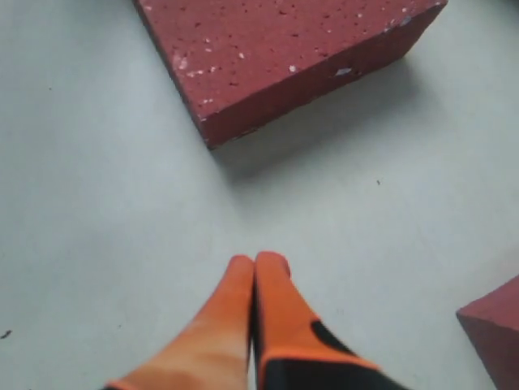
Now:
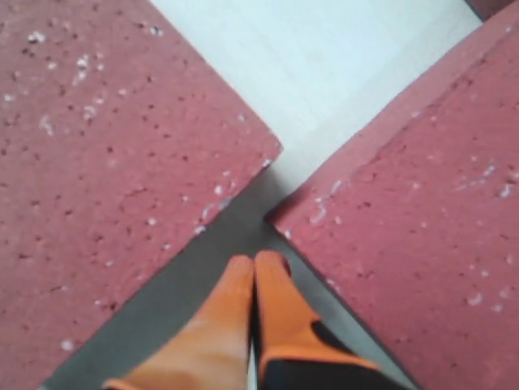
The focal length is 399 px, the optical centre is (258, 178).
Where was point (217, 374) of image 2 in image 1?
on the gripper
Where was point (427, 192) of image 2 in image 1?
out of view
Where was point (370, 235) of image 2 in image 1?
out of view
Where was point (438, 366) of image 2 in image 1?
out of view
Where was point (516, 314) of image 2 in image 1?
out of view
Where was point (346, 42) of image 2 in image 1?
out of view
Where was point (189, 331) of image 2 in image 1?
on the gripper
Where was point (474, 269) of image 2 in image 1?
out of view
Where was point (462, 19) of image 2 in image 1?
out of view
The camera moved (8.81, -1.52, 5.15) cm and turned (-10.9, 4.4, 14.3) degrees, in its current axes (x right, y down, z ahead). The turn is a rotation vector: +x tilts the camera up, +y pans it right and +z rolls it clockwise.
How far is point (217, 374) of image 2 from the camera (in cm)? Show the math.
Same point in image 1: it moves with the camera, so can't triangulate
Estimated depth ≈ 6.2 cm
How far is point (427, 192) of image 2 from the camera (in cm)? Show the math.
Same point in image 1: out of view, so can't triangulate
Estimated depth ≈ 11.3 cm
